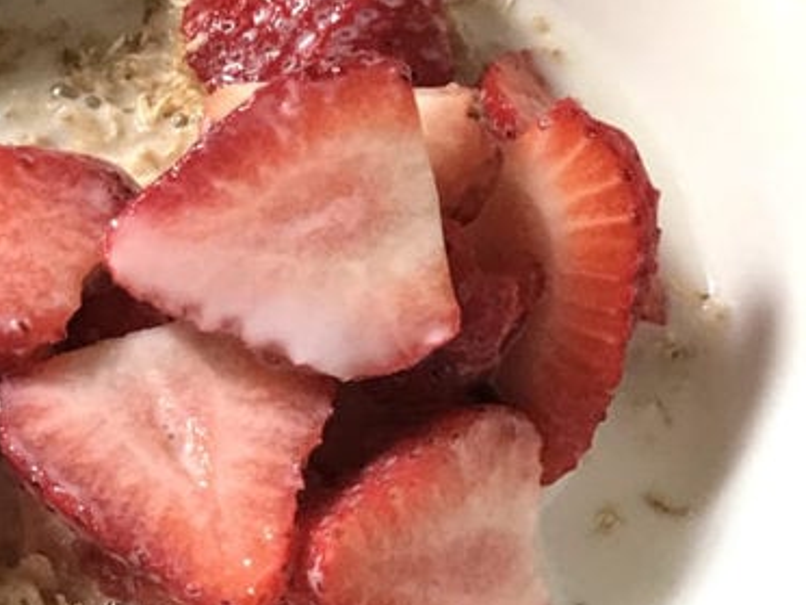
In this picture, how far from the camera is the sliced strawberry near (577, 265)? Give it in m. ~0.304 m
